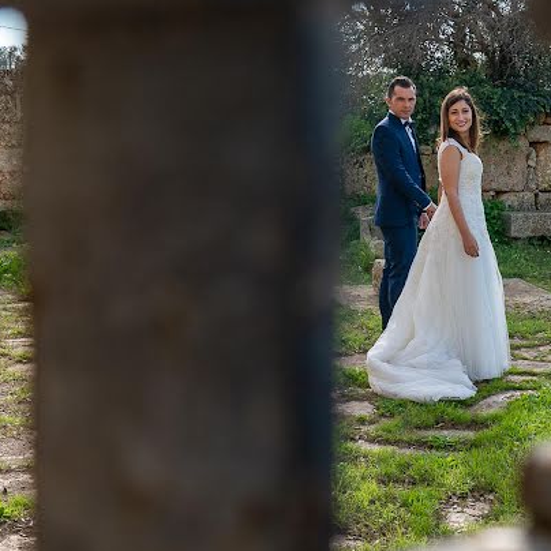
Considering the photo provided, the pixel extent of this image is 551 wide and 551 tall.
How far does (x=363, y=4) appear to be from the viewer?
12531mm

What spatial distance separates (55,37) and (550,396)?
4988mm

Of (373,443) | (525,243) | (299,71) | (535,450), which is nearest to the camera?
(299,71)

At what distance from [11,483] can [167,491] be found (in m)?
3.77

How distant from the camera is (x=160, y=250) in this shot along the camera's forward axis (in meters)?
0.86

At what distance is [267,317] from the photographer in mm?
812

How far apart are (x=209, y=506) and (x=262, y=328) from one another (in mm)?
160

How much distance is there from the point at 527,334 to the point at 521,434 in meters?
2.38

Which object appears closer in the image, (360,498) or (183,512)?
(183,512)

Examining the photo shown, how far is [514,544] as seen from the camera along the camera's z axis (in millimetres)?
1451

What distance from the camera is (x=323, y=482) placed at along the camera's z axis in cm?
84

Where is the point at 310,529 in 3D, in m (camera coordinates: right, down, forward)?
(0.03, 0.21, 0.85)

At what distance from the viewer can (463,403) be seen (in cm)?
561

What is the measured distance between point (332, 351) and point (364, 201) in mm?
10846

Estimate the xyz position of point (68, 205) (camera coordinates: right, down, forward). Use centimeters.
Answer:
(-19, -6, 95)

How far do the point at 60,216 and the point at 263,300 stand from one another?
249 millimetres

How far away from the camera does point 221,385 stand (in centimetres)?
84

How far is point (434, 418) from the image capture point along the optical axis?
530cm

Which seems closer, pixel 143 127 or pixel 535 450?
pixel 143 127

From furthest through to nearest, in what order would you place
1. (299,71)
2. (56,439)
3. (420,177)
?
(420,177) → (56,439) → (299,71)

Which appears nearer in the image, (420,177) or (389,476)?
(389,476)

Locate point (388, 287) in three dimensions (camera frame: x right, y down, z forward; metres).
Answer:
(0.73, 0.07, 6.71)

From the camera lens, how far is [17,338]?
7.08 metres
